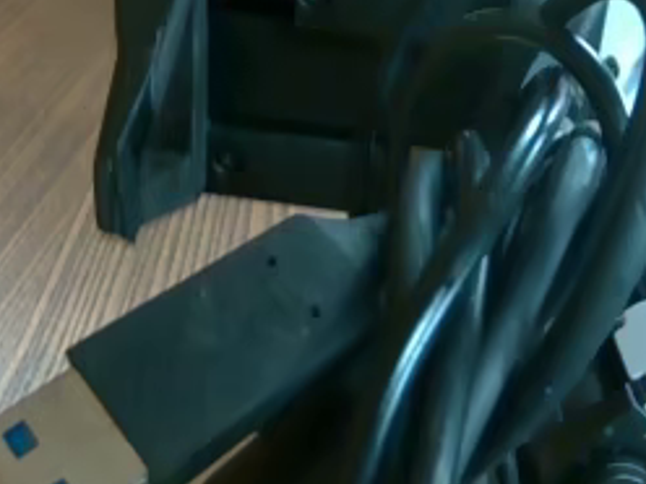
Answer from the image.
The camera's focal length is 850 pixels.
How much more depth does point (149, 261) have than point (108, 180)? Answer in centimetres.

32.8

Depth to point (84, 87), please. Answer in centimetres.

53.8

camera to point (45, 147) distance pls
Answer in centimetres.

47.2

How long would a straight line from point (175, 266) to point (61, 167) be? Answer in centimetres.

8.2

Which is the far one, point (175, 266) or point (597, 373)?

point (175, 266)

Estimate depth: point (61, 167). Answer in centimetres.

46.9

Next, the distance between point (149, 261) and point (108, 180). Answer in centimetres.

33.3

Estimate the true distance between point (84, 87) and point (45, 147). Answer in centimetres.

8.0

